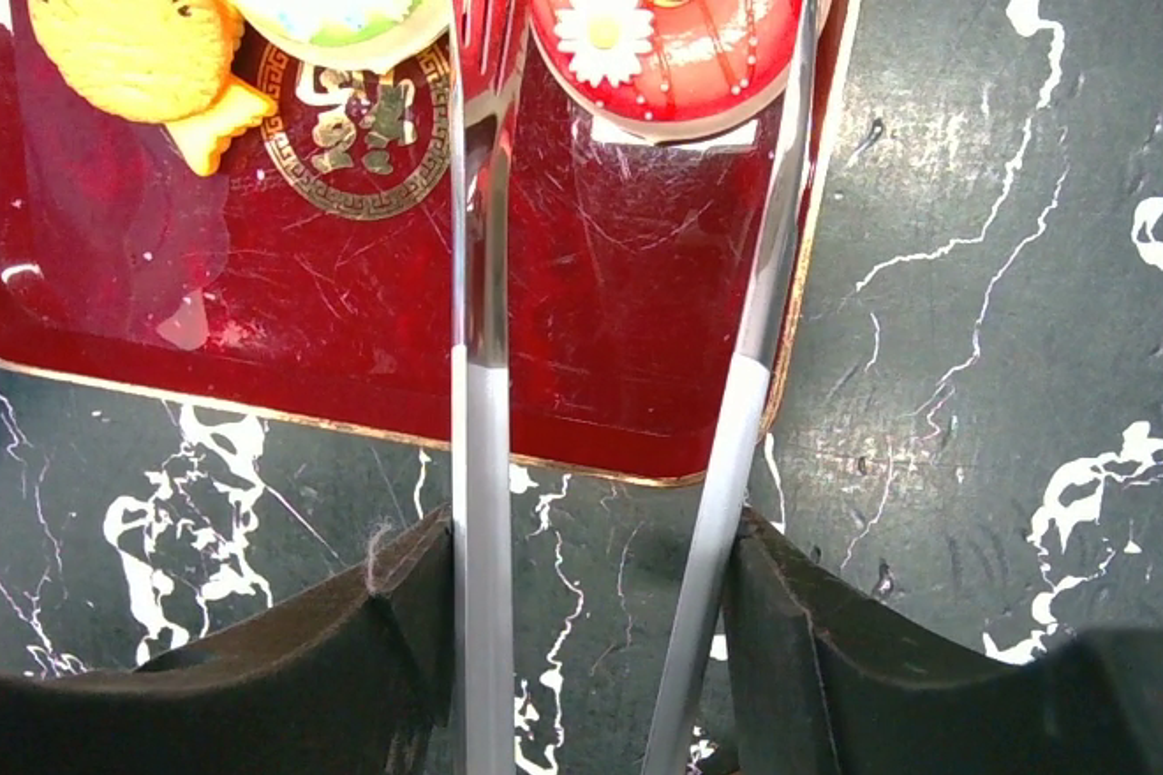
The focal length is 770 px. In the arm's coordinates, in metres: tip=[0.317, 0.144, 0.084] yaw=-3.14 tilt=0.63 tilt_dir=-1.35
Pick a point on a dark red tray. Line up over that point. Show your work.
Dark red tray: at (240, 289)
Where the gripper would land: (637, 437)
Gap right in the image ≈ -0.115 m
Gap up in the image ≈ 0.038 m
Image right, in the arm's axes = (cos(yaw), sin(yaw)) = (cos(-3.14), sin(-3.14)) = (-1.000, -0.002)
Image up, in the arm's axes = (-sin(yaw), cos(yaw)) = (0.002, -1.000)
Move = gap right × image right + gap up × image up = -0.115 × (-1.000, -0.002) + 0.038 × (0.002, -1.000) = (0.115, -0.038) m
Goal = tip + move = (0.317, 0.144) + (0.115, -0.038) = (0.432, 0.106) m
Distance to move = √(0.115² + (-0.038)²) = 0.121 m
Lined up before moving (within 0.02 m)? 0.121 ≥ 0.02, so no
